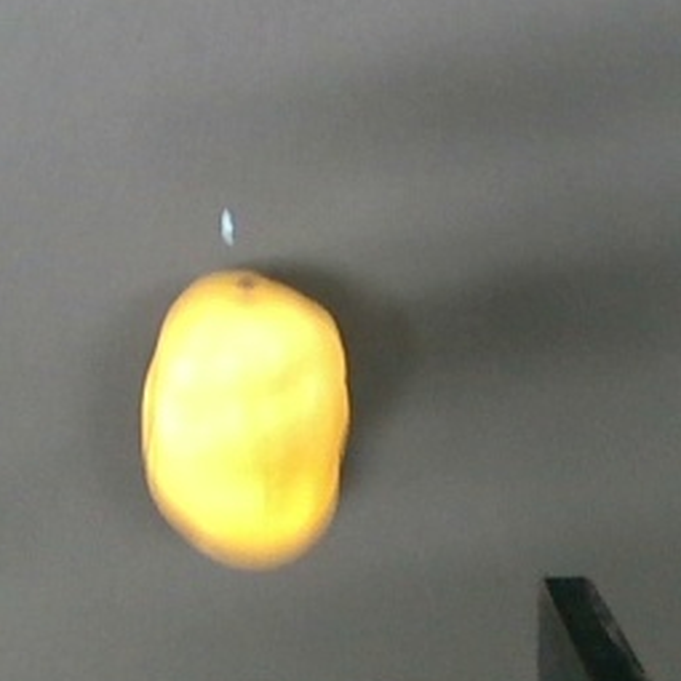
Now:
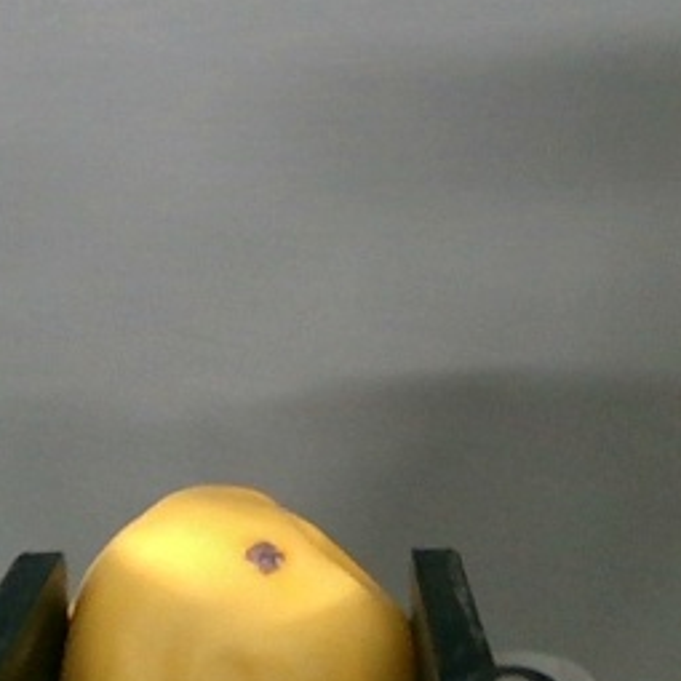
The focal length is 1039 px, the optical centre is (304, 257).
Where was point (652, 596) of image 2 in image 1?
out of view
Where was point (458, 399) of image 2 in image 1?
out of view
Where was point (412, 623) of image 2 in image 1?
on the gripper
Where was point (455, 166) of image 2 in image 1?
out of view
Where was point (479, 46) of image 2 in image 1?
out of view
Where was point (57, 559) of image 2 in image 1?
on the gripper
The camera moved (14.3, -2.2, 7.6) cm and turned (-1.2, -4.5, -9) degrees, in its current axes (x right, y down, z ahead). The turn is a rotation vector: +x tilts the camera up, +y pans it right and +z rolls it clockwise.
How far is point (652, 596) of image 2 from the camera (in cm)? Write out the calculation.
Same point in image 1: out of view, so can't triangulate
Depth ~ 24.6 cm
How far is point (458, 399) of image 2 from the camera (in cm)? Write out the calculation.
Same point in image 1: out of view, so can't triangulate
Depth ~ 23.6 cm
